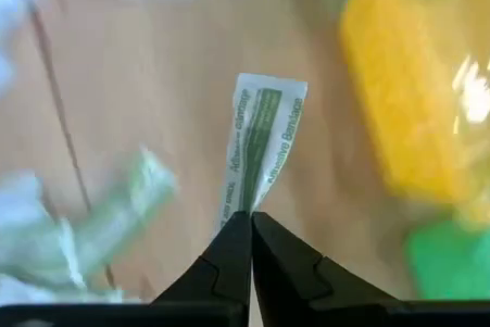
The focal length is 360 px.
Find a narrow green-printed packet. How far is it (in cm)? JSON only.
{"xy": [267, 97], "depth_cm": 10.6}
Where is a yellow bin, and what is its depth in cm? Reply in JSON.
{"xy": [459, 41], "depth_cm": 18.9}
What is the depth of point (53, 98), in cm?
15.1
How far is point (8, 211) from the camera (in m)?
0.142
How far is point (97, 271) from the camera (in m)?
0.147
